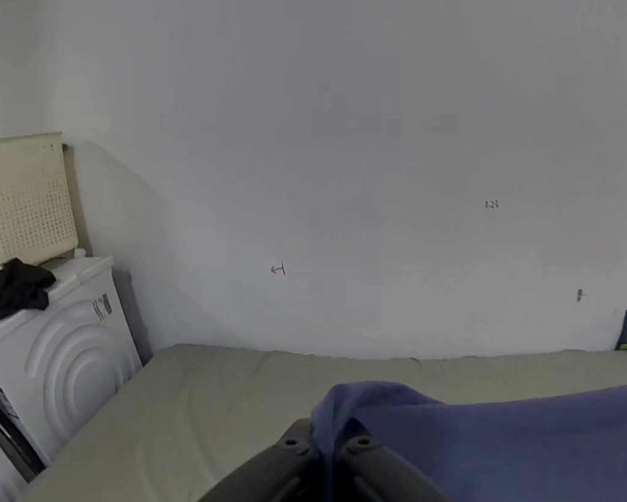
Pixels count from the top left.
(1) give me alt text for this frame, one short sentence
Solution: Gripper pinching a blue-purple cloth above a beige-covered surface.
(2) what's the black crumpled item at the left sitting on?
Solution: on top of the white appliance-like object
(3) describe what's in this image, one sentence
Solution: A dark gripper holds a bluish-purple cloth over a flat surface covered in beige fabric, with a plain pale wall behind and a white appliance-like object with a round front on the left.
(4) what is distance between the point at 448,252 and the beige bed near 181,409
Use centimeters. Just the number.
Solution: 88.2
